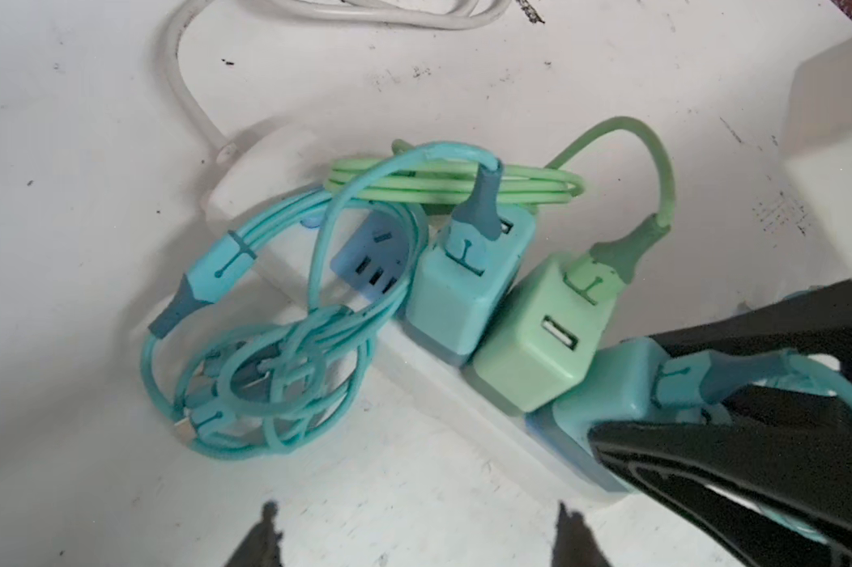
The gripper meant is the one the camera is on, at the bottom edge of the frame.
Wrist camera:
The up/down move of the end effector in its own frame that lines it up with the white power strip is 13 millimetres up.
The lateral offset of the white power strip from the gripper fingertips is 50 millimetres left.
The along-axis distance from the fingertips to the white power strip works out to 150 millimetres.
